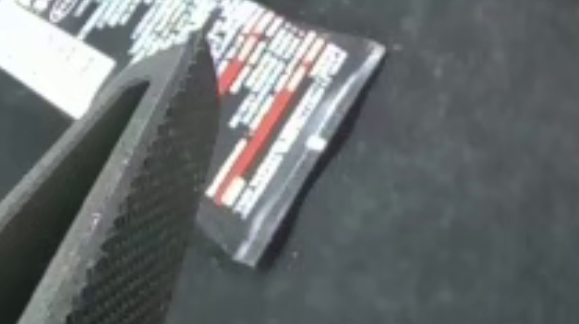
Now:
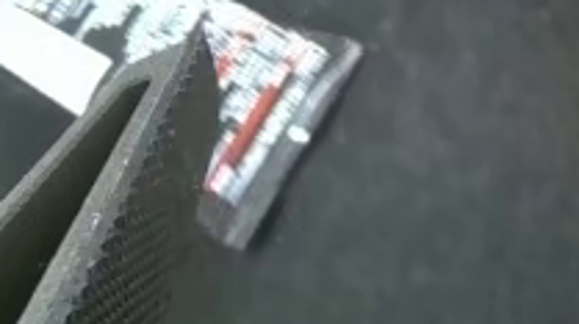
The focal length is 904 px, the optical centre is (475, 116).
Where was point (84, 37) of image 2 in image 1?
[86, 37]
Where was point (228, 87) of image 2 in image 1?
[238, 90]
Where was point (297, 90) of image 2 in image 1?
[313, 94]
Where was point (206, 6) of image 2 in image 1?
[217, 4]
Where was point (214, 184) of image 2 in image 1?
[224, 195]
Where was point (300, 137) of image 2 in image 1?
[316, 144]
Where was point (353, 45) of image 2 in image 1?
[374, 47]
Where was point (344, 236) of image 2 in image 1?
[364, 253]
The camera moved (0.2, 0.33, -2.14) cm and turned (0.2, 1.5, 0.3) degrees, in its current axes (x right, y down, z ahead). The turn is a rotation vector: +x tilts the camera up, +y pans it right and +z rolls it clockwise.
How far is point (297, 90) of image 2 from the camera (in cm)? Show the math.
Match in image 1: (313, 94)
Lens distortion: small
With the camera's turn undone = (313, 94) rotated by (-0.2, -1.5, -0.3) degrees = (288, 98)
Disparity in x = 288 - 297 = -9 px, too small to triangulate
Depth: about 29.1 cm
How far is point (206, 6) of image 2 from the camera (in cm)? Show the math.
Match in image 1: (217, 4)
Lens distortion: small
With the camera's turn undone = (217, 4) rotated by (-0.2, -1.5, -0.3) degrees = (191, 8)
Disparity in x = 191 - 206 = -15 px
Pixels from centre = 191 - 475 = -284 px
Depth = (focal length * move right - pixels from centre * move ahead) / disparity = (904 * 0.2 - (-284) * (-2.14)) / (-15) = (180.8 - 607.76) / (-15) = -426.96 / (-15) = 28.5 cm
